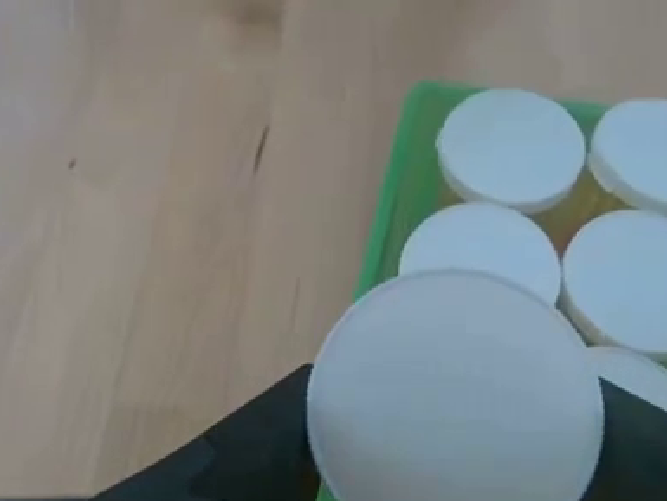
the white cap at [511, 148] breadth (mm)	45
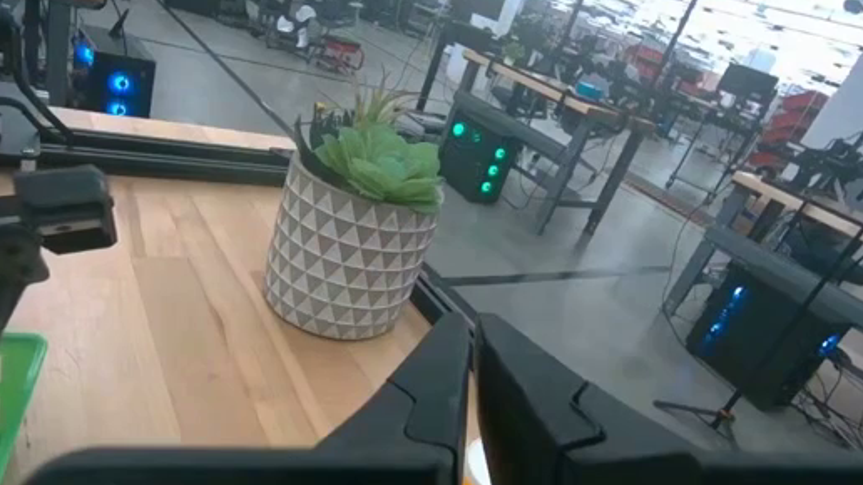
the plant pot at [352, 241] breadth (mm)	120
